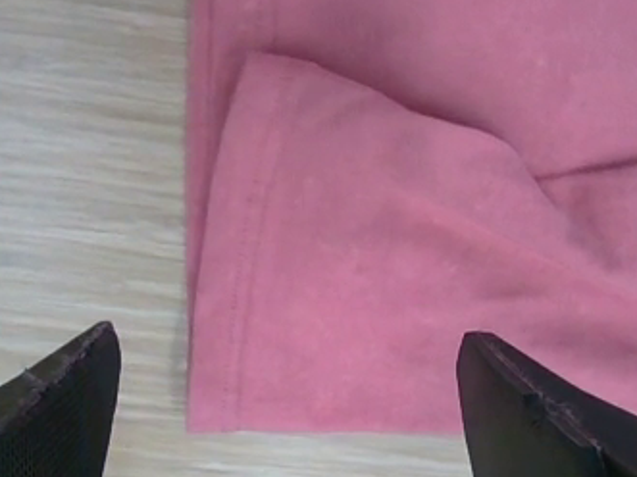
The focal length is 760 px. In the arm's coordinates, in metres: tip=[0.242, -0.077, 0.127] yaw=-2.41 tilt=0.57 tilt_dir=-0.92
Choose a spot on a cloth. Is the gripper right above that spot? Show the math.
Cloth: pixel (560, 58)
Spot straight below the gripper: (279, 201)
Offset right in the image: about 0.093 m
Offset up in the image: about 0.048 m
Image right, in the arm's axes = (cos(yaw), sin(yaw)) = (cos(-2.41), sin(-2.41)) = (-0.744, -0.668)
Image up, in the arm's axes = (-sin(yaw), cos(yaw)) = (0.668, -0.744)
Move = offset right * image right + offset up * image up = 0.093 * (-0.744, -0.668) + 0.048 * (0.668, -0.744) = (-0.037, -0.098) m
Goal = tip + move = (0.242, -0.077) + (-0.037, -0.098) = (0.205, -0.175) m
Length of the move = sqrt((-0.037)^2 + (-0.098)^2) = 0.105 m
Lined up (within 0.02 m)? 0.105 >= 0.02, so no
